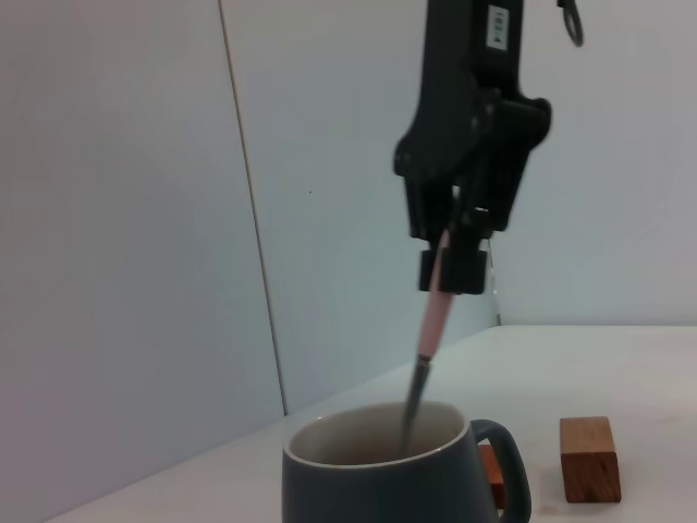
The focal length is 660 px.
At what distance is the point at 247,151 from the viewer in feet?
1.939

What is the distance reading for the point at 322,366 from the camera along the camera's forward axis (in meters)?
0.656

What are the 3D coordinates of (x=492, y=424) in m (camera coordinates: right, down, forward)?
(0.068, 0.071, 0.297)

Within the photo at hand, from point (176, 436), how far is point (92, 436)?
0.235 feet

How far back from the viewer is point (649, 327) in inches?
29.86

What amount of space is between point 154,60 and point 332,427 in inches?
14.12

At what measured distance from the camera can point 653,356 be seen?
0.633 m

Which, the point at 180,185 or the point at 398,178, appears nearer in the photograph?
the point at 180,185

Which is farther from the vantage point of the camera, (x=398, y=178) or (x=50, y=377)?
(x=398, y=178)

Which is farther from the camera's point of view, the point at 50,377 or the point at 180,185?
the point at 180,185

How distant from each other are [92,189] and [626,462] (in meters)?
0.405

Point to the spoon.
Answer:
[431,333]

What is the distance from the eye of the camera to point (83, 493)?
478mm

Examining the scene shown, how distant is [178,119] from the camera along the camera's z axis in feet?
1.771

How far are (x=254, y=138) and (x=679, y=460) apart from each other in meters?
0.413

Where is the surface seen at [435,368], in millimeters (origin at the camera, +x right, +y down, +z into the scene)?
(101, 113, 717)

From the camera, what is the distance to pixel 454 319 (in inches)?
32.63

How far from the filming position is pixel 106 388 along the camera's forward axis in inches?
19.35
